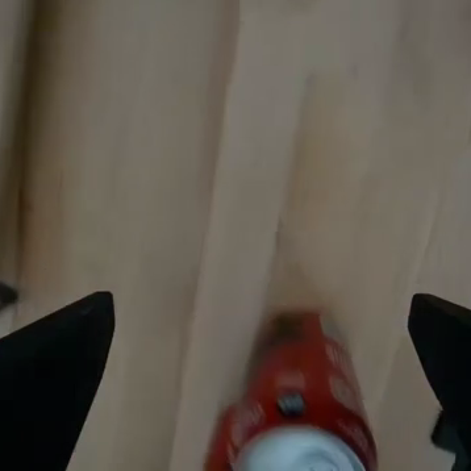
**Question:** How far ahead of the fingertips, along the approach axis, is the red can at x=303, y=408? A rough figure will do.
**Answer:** 5cm

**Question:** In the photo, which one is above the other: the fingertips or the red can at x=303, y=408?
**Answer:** the fingertips

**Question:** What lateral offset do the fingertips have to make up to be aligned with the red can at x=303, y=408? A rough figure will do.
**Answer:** right: 2cm

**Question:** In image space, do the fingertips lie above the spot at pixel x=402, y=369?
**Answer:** yes

